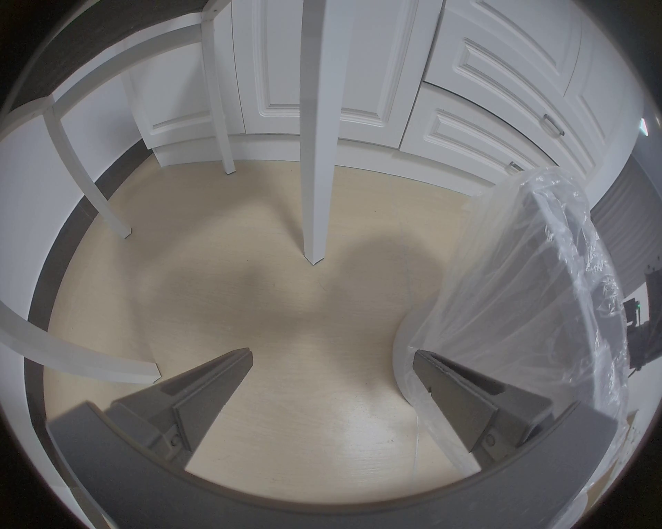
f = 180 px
* **point (184, 312) → point (398, 124) length (centimeters):** 58
* **point (340, 374) depth (centimeters):** 22
* **direct distance point (340, 374)–point (216, 238) (centimeters):** 32
* **point (398, 124) observed depth (centimeters):** 34
